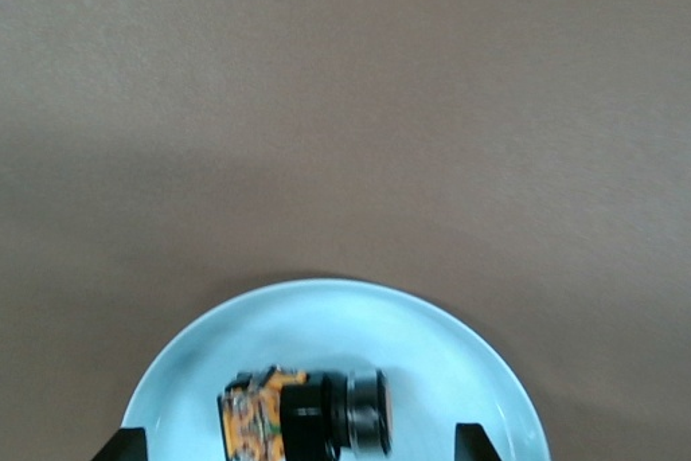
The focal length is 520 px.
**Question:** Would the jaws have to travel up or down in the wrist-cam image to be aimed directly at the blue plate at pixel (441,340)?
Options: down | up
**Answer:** up

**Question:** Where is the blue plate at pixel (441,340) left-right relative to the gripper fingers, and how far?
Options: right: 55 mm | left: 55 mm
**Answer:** right: 55 mm

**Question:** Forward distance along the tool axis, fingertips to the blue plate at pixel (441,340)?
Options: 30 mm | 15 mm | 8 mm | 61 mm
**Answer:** 61 mm

